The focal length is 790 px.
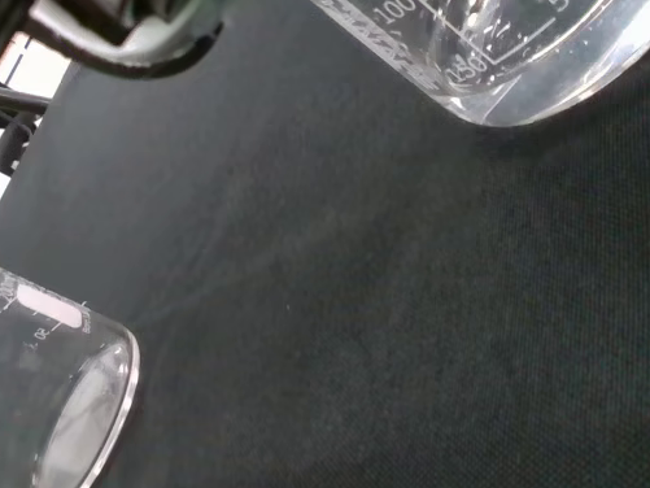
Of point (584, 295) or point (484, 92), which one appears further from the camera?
point (484, 92)

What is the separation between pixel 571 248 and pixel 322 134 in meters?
0.11

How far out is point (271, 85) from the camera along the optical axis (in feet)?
0.91

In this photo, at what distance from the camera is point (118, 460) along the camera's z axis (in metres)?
0.22

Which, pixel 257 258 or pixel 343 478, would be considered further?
pixel 257 258

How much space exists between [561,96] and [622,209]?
28 millimetres

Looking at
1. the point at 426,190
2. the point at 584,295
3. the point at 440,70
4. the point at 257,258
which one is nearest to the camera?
the point at 584,295

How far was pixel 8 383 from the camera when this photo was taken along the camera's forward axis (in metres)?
0.21

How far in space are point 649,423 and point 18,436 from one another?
6.72 inches

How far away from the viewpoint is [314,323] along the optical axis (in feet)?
0.58

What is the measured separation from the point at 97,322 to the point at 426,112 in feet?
0.41

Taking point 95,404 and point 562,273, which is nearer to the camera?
point 562,273

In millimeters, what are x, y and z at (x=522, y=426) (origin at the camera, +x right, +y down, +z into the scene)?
(29, 26, 117)

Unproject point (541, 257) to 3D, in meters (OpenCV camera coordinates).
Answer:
(0.035, 0.002, 0.130)

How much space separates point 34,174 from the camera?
610 millimetres

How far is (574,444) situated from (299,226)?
11.0cm

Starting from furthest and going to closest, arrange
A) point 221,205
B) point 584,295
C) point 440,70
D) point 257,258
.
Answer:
point 221,205, point 257,258, point 440,70, point 584,295

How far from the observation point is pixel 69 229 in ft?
1.38

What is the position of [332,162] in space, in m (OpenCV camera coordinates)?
(0.002, -0.021, 0.208)

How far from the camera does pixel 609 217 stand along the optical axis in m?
0.12

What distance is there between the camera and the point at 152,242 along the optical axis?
297mm

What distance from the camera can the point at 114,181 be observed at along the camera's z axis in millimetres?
392

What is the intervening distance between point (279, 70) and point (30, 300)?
0.377 feet
